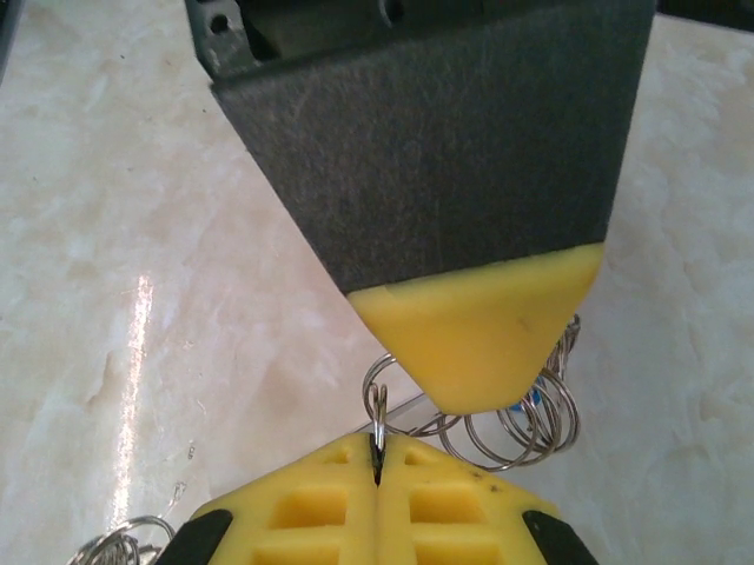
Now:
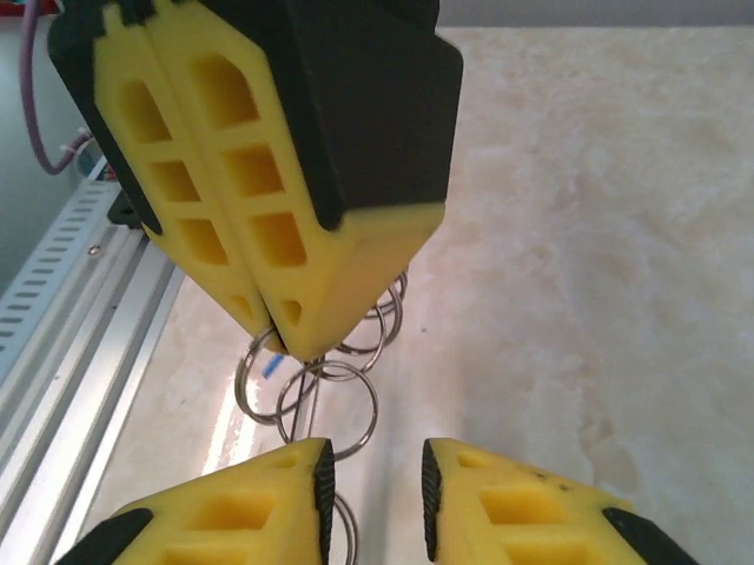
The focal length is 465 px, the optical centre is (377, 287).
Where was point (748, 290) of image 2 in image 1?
[646, 134]
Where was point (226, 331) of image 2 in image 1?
[48, 226]
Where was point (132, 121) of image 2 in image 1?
moved
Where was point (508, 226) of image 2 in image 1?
hidden
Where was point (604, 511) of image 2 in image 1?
on the gripper
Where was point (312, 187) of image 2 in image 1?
moved
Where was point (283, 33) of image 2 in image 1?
moved
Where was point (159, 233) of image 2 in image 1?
moved
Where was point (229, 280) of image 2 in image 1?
moved
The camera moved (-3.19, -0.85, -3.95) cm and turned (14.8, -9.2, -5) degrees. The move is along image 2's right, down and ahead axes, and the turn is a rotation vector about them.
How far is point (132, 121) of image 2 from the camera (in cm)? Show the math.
Same point in image 1: it moved, so can't triangulate
Estimated depth ≈ 8.0 cm
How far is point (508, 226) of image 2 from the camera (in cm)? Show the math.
Same point in image 1: hidden, so can't triangulate
Estimated depth ≈ 35.8 cm
